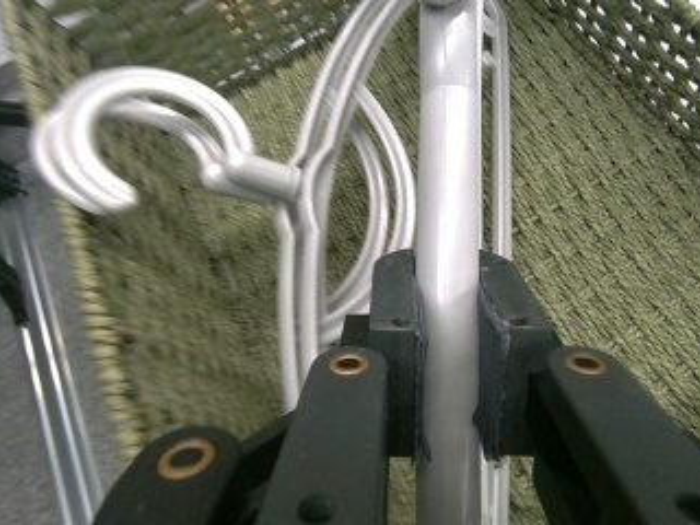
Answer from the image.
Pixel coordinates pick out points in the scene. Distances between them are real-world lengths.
The vector from the point at (512, 298) to the point at (593, 307) has a length of 16.1 cm.
Taking depth into account, the point at (22, 119) and the point at (593, 232) are 125.3 cm apart.
Of the point at (329, 239) and the point at (512, 298), the lower depth value goes to the point at (512, 298).
The Euclidean distance from the point at (329, 239) to the point at (127, 219) measures 10.4 cm.
In camera coordinates, the point at (127, 219) has a depth of 20.0 cm.
The camera sees the point at (593, 307) at a depth of 22.0 cm.
Between the point at (593, 232) and the point at (22, 119), the more distant from the lens is the point at (22, 119).
From the viewpoint of this photo, the point at (462, 49) is 10.3 cm away.
